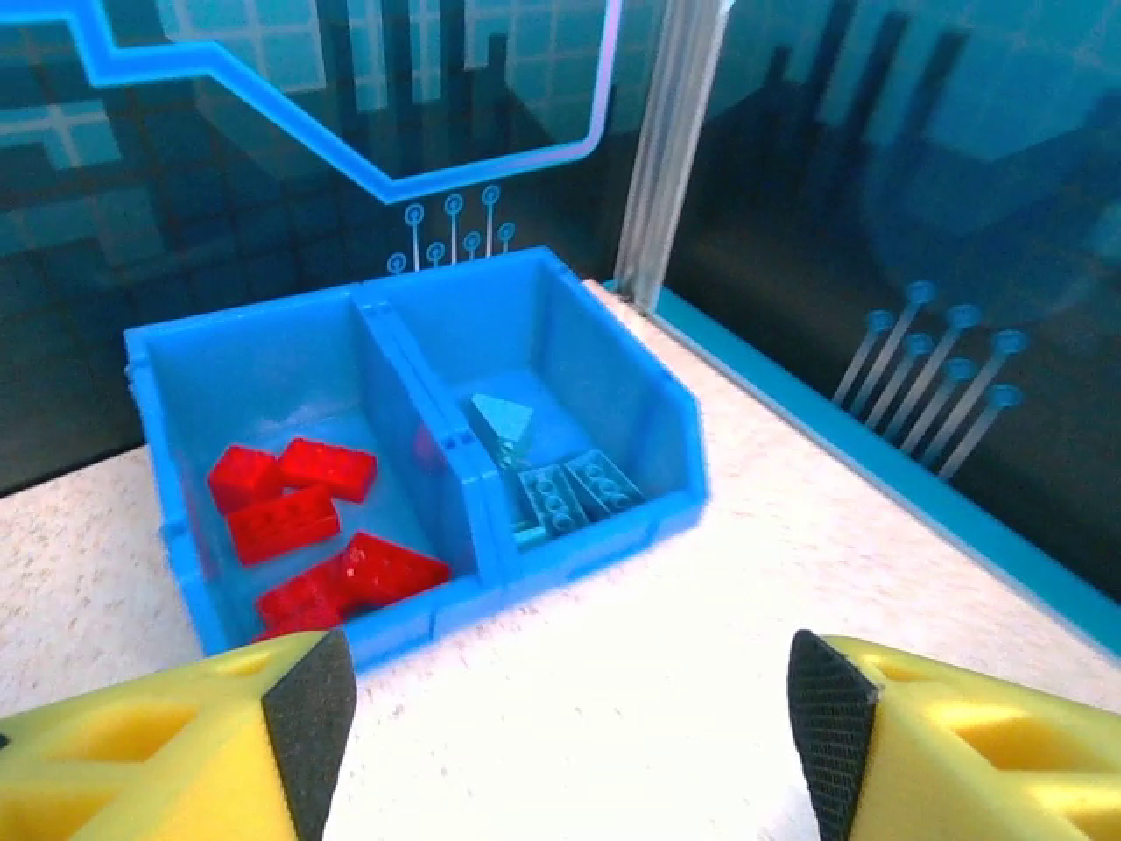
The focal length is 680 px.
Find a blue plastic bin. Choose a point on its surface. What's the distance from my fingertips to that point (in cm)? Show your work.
Where the fingertips would meet: pixel (569, 670), depth ≈ 9.3 cm
Blue plastic bin: pixel (263, 368), depth ≈ 47.7 cm
Forward = object depth - fingertip depth = 47.7 - 9.3 = 38.4 cm
Right of the fingertips ≈ -21.0 cm
Down from the fingertips ≈ -7.0 cm
Distance = √(forward² + right² + down²) = √(38.4² + (-21.0)² + (-7.0)²) = 44.3 cm
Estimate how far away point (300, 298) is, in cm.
46.7
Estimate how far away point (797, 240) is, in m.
0.603
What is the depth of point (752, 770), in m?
0.382
